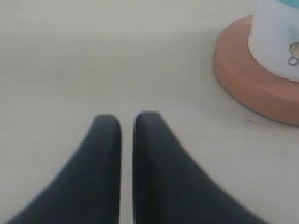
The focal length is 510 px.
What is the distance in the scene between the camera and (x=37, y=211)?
0.077m

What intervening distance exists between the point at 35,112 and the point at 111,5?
6.53 inches

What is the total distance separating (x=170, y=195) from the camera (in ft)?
0.270

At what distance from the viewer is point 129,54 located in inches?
17.39

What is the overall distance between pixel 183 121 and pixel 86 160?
0.293m

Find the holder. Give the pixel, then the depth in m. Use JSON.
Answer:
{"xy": [295, 107], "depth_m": 0.386}

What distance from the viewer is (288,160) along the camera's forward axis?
14.25 inches

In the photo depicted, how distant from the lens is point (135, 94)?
15.84 inches

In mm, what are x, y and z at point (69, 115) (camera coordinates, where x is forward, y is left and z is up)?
(382, 59, -2)

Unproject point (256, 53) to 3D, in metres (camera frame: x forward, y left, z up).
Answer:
(0.403, -0.084, 0.047)

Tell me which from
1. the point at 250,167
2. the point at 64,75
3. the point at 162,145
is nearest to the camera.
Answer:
the point at 162,145

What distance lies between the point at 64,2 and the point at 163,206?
447mm

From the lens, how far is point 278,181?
34.8cm

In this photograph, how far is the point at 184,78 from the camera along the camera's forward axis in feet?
1.380

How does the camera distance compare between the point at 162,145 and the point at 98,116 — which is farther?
the point at 98,116

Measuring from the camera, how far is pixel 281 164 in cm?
35.8

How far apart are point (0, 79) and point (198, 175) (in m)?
0.345

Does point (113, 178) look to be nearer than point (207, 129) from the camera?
Yes
